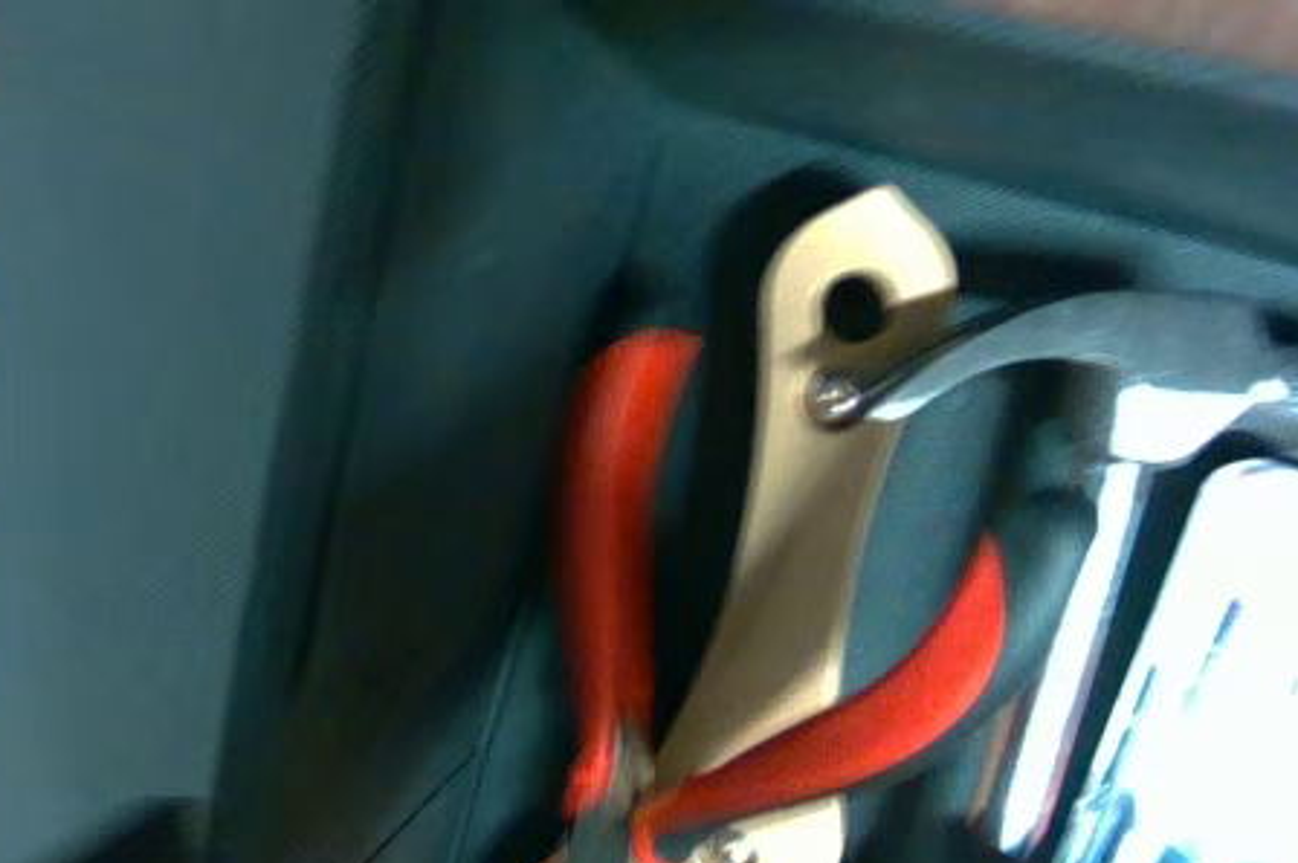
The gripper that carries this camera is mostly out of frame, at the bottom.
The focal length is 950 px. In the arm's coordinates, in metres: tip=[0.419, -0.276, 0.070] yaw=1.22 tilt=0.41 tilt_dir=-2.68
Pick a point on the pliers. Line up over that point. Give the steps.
Pliers: pixel (847, 748)
Going straight down, the gripper lands at: (678, 665)
Gap right in the picture ≈ 0.028 m
Gap up in the picture ≈ -0.003 m
Picture right, in the arm's axes = (cos(yaw), sin(yaw)) = (cos(1.22), sin(1.22)) = (0.344, 0.939)
Picture up, in the arm's axes = (-sin(yaw), cos(yaw)) = (-0.939, 0.344)
Move = gap right × picture right + gap up × picture up = 0.028 × (0.344, 0.939) + (-0.003) × (-0.939, 0.344) = (0.012, 0.025) m
Target = tip + move = (0.419, -0.276) + (0.012, 0.025) = (0.431, -0.251) m
Length of the move = √(0.012² + 0.025²) = 0.028 m
Already lined up (within 0.02 m)? 0.028 ≥ 0.02, so no
